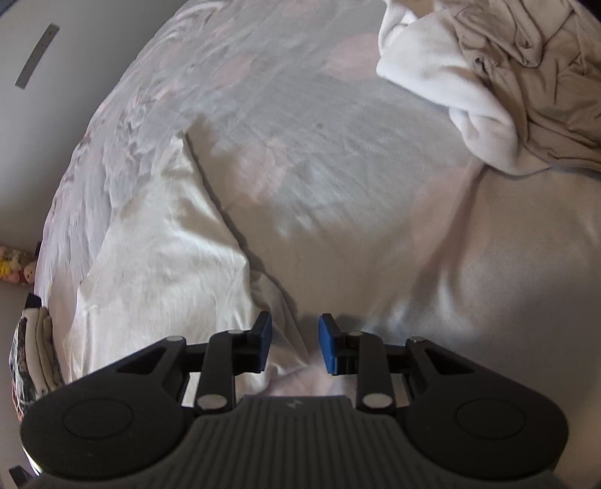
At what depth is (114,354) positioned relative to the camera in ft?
1.018

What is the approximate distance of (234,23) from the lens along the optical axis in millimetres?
357

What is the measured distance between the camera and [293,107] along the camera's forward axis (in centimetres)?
23.8

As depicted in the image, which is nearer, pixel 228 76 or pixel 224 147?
pixel 224 147

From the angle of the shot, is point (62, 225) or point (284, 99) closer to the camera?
point (284, 99)

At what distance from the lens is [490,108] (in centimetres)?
12.0

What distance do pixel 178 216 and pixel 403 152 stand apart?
0.761 ft

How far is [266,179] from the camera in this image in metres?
0.233

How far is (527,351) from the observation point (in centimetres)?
10.9

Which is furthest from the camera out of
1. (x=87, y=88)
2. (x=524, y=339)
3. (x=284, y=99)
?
(x=87, y=88)

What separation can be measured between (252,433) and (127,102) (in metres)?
0.788

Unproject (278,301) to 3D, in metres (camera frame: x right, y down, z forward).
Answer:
(-0.012, 0.033, 0.194)

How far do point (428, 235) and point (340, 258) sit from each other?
5.8cm

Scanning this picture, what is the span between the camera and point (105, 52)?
1056mm

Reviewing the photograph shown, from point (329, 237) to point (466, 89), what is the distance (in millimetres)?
137

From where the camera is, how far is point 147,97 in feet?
1.505

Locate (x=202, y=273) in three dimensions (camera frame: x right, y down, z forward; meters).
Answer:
(-0.085, 0.018, 0.245)

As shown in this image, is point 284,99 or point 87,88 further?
point 87,88

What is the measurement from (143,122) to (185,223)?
0.308 meters

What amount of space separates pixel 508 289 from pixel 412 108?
0.141m

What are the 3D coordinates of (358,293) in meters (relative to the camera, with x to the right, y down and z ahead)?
(0.038, 0.025, 0.171)

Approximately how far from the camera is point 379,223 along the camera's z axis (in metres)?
0.172

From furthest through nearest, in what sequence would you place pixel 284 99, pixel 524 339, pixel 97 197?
pixel 97 197, pixel 284 99, pixel 524 339
